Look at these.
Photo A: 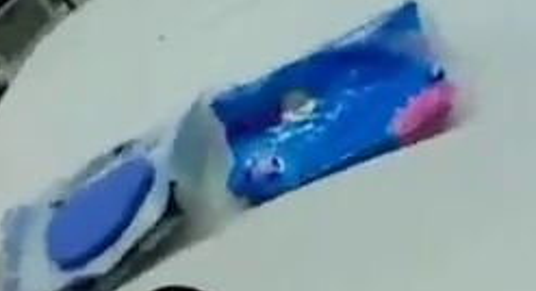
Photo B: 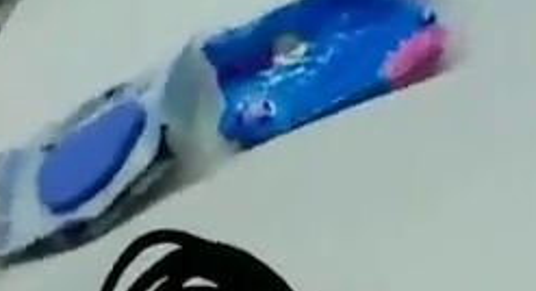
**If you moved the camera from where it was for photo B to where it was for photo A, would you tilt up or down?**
Up

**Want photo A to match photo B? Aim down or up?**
Down

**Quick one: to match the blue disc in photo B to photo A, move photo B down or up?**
Down

